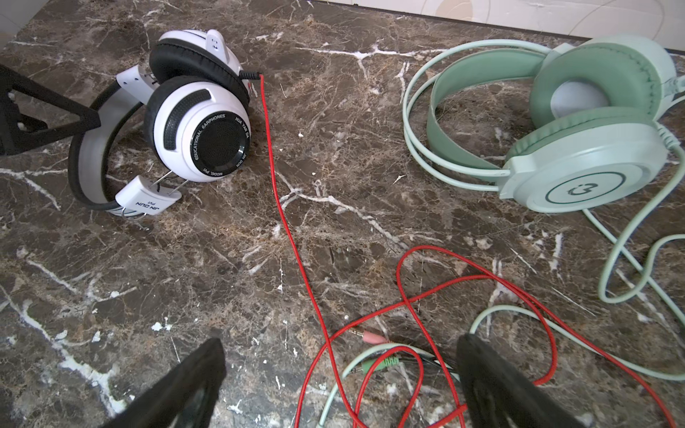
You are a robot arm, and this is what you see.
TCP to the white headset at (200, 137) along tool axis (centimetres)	17
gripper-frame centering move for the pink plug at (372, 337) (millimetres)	30 right and 110 down
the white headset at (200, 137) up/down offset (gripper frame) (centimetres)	4 up
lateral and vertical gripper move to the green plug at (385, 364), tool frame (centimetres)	4 right and 12 down
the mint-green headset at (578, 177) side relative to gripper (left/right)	right
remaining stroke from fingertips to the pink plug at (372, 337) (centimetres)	9
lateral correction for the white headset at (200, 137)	left
